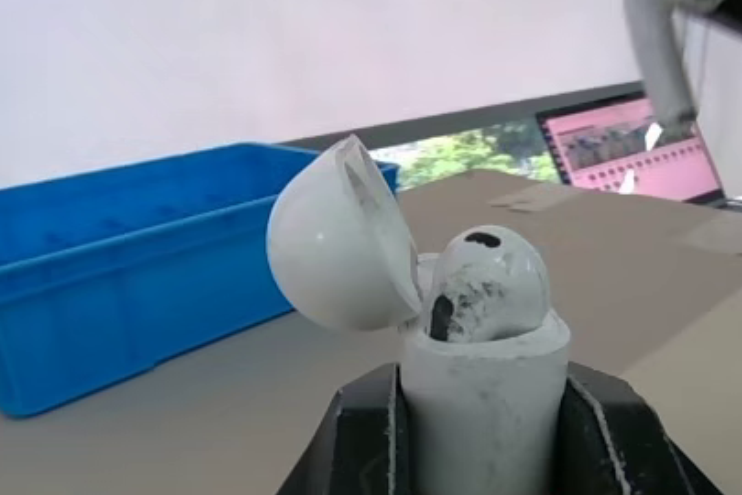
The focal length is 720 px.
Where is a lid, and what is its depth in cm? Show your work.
Position in the image: (341, 253)
Edge pixels: (302, 173), (379, 327)
Apparent size = √((379 − 302)² + (327 − 173)²) = 172 px
Physical size ≈ 2.0 cm
Distance = focal length × physical size ÷ apparent size = 720 × 2.0 ÷ 172 = 8.4 cm
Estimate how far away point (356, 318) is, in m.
0.084
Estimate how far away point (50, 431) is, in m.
0.395
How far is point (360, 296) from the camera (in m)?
0.082
